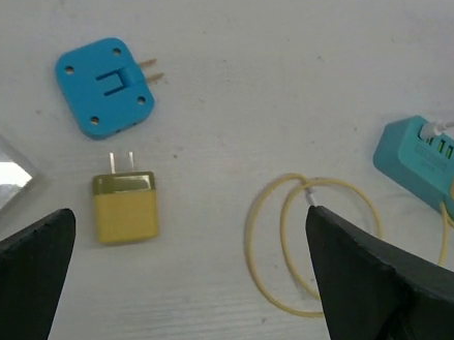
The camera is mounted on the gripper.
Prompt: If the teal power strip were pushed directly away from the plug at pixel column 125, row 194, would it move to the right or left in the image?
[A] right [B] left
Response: [A] right

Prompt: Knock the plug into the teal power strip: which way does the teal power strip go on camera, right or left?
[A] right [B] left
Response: [A] right

